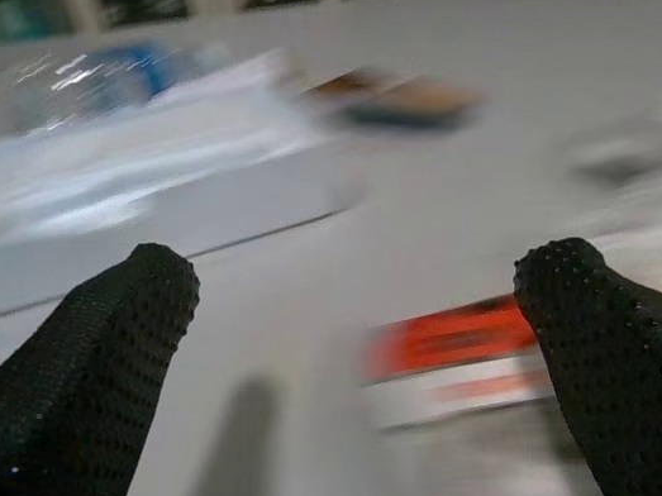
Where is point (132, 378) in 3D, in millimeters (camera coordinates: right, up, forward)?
(-29, -19, 75)

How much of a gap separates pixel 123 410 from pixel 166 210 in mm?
147

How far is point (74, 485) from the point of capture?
61 millimetres

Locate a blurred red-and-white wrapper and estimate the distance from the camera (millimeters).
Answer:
[458,354], 142 millimeters

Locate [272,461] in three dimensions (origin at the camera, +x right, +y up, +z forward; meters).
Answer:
(-0.015, -0.055, 0.135)

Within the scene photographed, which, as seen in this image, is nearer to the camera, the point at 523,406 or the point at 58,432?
the point at 58,432

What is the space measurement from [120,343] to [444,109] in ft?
0.840

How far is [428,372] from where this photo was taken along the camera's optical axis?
14.0 cm

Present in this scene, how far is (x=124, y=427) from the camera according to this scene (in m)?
0.072

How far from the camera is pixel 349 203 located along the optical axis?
0.799ft

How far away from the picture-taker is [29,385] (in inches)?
2.34

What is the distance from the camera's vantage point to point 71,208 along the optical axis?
20.7 cm

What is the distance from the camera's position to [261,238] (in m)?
0.230

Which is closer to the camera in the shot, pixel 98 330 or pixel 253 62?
pixel 98 330

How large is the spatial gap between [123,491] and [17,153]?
0.242 meters

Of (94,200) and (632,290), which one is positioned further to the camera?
(94,200)

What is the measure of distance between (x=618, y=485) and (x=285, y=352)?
0.106 meters

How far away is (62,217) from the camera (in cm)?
20.4
